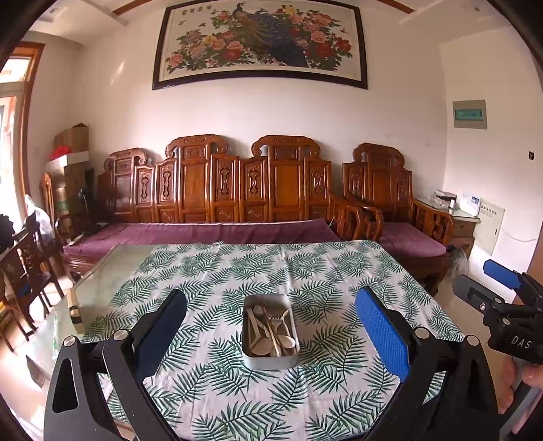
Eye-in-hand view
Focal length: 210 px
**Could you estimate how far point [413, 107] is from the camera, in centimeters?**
145

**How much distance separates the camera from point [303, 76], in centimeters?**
137

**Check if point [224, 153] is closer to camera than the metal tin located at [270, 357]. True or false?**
false

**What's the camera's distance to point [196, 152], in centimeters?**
151

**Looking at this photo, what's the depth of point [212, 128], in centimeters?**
150

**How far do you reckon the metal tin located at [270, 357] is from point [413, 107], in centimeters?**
219

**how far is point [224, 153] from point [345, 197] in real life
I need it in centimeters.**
98

